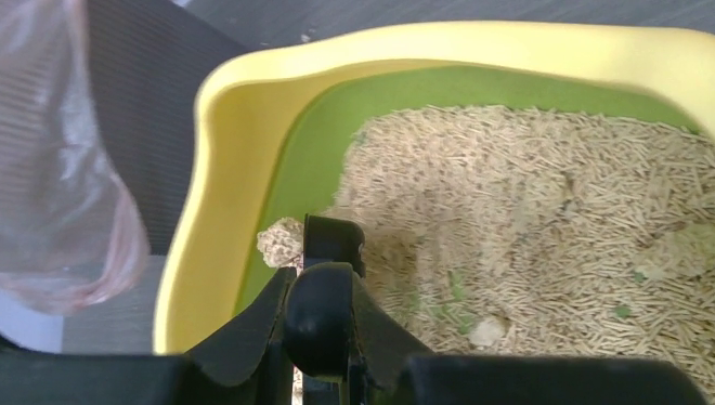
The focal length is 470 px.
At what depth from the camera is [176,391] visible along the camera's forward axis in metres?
0.038

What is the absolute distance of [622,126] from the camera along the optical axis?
8.53 inches

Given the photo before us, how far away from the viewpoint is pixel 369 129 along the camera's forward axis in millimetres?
307

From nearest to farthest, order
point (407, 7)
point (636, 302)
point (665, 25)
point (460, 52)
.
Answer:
point (460, 52) → point (636, 302) → point (665, 25) → point (407, 7)

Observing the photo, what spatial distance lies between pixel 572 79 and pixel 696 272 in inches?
4.71

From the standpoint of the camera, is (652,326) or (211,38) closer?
(652,326)

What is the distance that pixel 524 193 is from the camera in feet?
0.799

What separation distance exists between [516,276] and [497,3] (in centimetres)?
17.9

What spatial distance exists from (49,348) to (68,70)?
2.300ft

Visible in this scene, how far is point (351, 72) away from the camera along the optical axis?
20.5 cm

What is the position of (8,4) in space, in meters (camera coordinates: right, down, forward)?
(-0.183, -0.104, 0.235)

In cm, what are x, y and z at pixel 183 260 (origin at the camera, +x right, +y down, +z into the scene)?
(-8.8, 2.9, 23.0)

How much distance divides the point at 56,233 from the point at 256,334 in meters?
0.256

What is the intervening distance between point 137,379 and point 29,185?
283 mm

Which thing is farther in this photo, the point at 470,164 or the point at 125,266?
the point at 125,266

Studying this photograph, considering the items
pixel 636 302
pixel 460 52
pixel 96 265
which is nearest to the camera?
pixel 460 52

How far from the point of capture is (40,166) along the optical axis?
25.9 centimetres

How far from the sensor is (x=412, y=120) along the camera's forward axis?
0.288 metres

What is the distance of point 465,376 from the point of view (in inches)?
1.34

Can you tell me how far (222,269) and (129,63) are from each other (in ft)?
0.500

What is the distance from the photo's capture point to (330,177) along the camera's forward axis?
319 mm

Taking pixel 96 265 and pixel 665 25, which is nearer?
pixel 665 25

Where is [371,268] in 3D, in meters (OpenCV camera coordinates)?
(0.008, 0.043, 0.307)
